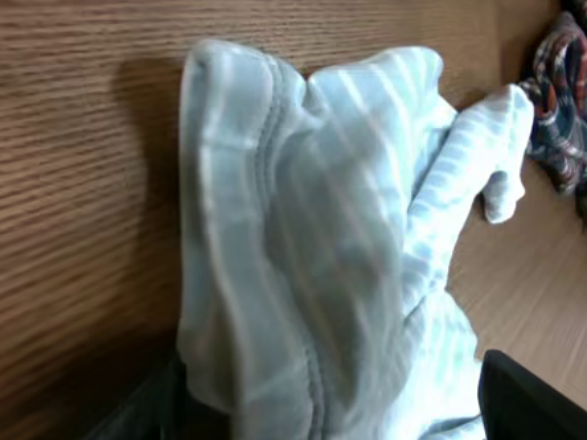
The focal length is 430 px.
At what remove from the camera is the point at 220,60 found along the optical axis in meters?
0.106

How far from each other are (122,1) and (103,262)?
63mm

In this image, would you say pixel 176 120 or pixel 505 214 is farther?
pixel 505 214

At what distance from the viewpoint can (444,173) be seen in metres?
0.181

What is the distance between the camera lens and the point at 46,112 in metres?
0.098

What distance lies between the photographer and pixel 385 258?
12.6 centimetres

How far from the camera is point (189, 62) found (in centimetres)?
10.6

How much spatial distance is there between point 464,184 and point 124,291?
0.143 m

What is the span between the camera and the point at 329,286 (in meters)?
0.124

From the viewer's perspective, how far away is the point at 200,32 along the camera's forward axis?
0.401 ft

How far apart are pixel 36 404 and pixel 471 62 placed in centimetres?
24.4

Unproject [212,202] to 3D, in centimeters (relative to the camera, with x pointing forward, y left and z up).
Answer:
(11.2, 2.0, 0.4)

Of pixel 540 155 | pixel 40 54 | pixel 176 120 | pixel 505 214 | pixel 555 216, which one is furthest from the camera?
pixel 555 216

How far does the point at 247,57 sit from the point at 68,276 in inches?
2.62

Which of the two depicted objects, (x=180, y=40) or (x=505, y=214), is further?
(x=505, y=214)

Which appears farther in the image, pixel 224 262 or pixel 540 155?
pixel 540 155

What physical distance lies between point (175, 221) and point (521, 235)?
0.259 metres

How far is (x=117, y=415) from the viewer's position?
7.0 centimetres

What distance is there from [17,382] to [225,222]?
0.181 feet

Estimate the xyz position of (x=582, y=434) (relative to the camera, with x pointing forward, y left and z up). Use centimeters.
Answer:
(5.6, -4.1, -3.0)

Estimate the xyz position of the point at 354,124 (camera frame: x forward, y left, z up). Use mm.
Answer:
(135, -20, 30)

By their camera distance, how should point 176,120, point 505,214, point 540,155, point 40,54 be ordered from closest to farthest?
point 40,54
point 176,120
point 505,214
point 540,155

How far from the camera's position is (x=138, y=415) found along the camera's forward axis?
0.077 m
